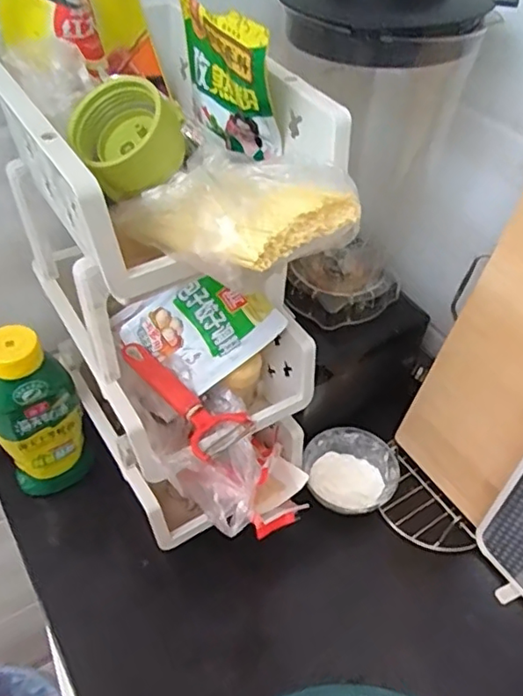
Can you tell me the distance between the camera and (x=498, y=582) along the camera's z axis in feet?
2.29

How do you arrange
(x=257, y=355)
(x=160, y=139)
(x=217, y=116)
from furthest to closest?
1. (x=257, y=355)
2. (x=217, y=116)
3. (x=160, y=139)

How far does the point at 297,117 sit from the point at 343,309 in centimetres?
33.0

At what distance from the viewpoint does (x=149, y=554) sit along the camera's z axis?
0.77 meters

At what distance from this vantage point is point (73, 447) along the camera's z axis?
71.6 centimetres

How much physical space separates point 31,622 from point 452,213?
1086 mm

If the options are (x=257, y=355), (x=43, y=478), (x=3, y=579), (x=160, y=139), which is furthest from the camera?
(x=3, y=579)

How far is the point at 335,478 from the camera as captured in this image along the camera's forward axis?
30.33 inches

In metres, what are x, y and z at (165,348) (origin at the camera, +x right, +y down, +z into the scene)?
(-0.101, 0.001, 0.630)

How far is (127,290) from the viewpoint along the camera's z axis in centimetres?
39.2

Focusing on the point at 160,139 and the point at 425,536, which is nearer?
the point at 160,139

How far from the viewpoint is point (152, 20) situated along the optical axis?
21.98 inches

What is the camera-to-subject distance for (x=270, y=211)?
0.36 metres

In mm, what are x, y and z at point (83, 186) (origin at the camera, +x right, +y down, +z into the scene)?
(-103, -93, 350)

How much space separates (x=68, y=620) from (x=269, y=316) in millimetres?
481

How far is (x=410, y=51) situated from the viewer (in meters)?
0.52

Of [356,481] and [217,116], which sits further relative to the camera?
[356,481]

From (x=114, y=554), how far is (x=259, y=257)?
1.856 ft

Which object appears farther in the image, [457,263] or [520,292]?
[457,263]

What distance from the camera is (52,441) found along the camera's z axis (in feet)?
2.25

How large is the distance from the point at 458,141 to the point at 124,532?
62.4cm

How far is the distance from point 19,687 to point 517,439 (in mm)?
929

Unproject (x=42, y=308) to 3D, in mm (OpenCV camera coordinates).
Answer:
(-248, -44, 683)
